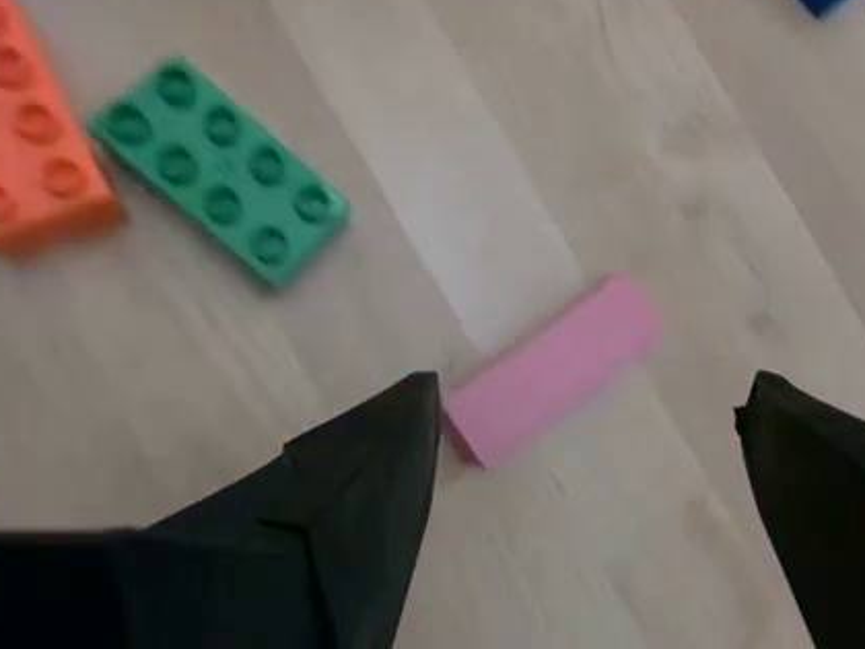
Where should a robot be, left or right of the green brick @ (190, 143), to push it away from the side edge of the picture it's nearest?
Left
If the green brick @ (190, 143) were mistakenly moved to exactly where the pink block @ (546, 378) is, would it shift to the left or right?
Right
